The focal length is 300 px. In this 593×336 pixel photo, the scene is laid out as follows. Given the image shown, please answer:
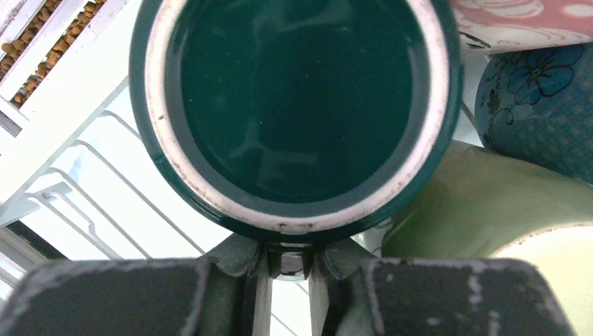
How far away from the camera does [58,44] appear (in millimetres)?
207

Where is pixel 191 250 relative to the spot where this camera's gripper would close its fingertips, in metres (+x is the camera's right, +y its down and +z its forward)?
(-0.080, 0.044, 0.079)

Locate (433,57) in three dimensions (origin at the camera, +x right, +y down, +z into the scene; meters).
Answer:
(0.035, -0.029, 0.078)

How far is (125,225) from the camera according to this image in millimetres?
225

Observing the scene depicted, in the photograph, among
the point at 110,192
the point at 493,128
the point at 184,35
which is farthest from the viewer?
the point at 110,192

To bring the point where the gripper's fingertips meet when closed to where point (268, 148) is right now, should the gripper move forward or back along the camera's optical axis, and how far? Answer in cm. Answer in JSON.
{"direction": "back", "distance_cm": 5.9}

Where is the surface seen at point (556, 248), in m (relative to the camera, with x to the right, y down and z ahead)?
(0.067, 0.021, 0.077)

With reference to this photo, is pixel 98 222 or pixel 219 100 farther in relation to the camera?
pixel 98 222

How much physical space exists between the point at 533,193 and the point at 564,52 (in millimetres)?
61

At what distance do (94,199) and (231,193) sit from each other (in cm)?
18.5

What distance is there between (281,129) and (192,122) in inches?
1.04

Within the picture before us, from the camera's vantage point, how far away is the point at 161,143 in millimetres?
83

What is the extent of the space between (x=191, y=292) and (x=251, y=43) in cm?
7.1

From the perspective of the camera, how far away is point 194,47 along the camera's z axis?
0.084 meters

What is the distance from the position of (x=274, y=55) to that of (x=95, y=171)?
0.624ft

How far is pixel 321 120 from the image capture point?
0.089 meters

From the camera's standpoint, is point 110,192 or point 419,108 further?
point 110,192

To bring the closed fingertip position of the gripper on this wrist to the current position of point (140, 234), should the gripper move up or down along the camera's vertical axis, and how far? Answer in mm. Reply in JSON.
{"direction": "down", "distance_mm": 31}

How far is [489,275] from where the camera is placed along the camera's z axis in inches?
1.36

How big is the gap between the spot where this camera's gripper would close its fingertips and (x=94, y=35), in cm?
18.0

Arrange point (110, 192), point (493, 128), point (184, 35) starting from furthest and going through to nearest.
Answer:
1. point (110, 192)
2. point (493, 128)
3. point (184, 35)

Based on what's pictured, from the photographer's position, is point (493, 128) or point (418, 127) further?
point (493, 128)

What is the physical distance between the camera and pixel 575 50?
0.102m

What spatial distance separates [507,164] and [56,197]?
26.7cm

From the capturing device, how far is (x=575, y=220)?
75 millimetres

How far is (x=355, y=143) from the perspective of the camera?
9.0 centimetres

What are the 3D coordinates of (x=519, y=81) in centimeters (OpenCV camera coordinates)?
(9.0, -3.5, 12.0)
